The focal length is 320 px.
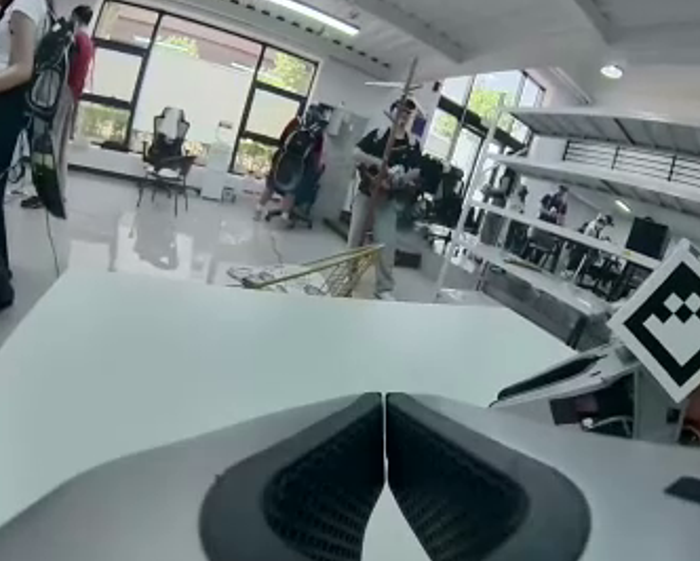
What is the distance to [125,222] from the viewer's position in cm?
269.8

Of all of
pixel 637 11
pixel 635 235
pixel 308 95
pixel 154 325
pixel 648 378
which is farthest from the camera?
pixel 308 95

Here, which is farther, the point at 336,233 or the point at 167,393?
the point at 336,233

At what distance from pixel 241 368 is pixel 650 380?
0.352 meters

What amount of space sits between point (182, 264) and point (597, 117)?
3230mm

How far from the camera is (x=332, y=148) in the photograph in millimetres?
4767

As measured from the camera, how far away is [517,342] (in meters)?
0.552

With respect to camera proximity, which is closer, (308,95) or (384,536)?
(384,536)

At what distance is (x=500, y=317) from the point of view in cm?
65.1

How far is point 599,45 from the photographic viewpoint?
5.864ft

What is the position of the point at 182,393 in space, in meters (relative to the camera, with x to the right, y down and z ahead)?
(-0.147, 0.101, 0.264)

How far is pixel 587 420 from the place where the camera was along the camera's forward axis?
202mm

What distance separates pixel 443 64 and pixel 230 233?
350.6cm

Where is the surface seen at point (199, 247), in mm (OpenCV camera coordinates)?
(-1356, -271, 2748)

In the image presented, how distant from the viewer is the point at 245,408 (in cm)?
27.5

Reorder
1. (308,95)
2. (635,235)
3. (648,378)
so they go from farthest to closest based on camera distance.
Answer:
(308,95), (635,235), (648,378)

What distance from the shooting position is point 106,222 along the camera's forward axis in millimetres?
2563

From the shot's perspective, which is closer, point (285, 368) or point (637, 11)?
point (285, 368)

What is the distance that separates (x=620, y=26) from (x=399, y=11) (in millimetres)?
2302

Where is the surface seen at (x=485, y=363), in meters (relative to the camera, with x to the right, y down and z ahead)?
(0.206, 0.132, 0.460)

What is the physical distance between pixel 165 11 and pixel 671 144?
5.955 m

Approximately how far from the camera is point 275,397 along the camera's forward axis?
11.79 inches

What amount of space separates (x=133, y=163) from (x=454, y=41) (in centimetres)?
466.2
